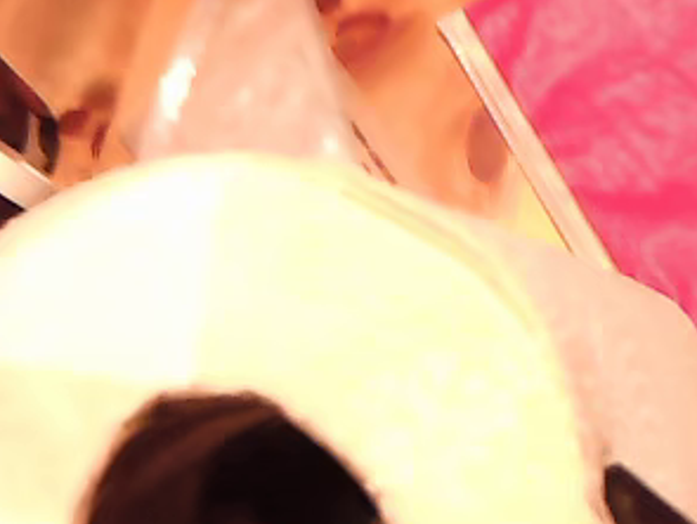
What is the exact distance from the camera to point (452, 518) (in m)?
0.11

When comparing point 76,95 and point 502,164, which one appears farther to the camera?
point 76,95

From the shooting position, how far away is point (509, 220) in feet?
1.44

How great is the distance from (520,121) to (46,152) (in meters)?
0.21

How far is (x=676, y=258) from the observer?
41.7cm

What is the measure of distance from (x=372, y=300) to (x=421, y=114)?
0.36m

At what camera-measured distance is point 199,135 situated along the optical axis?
486 millimetres

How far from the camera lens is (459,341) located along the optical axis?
114 millimetres

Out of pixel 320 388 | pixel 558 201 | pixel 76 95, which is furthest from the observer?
pixel 76 95

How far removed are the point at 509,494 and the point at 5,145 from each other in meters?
0.39

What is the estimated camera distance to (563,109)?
0.45 metres

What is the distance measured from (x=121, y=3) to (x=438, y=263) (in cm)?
43.8

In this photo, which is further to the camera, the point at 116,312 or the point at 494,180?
the point at 494,180

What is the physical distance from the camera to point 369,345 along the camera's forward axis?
11.6cm

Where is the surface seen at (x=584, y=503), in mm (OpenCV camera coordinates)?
(24, 25, 108)

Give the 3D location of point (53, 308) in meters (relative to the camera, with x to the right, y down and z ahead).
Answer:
(-0.033, 0.005, 0.126)

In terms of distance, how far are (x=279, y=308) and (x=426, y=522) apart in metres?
0.03

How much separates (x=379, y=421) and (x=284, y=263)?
0.82 inches

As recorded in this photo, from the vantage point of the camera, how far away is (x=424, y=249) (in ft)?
0.38

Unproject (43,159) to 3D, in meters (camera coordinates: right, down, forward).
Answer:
(-0.134, -0.046, 0.495)

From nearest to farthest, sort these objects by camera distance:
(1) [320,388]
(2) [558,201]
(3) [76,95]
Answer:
1. (1) [320,388]
2. (2) [558,201]
3. (3) [76,95]

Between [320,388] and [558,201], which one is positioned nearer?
[320,388]

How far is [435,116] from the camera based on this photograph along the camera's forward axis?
1.517ft
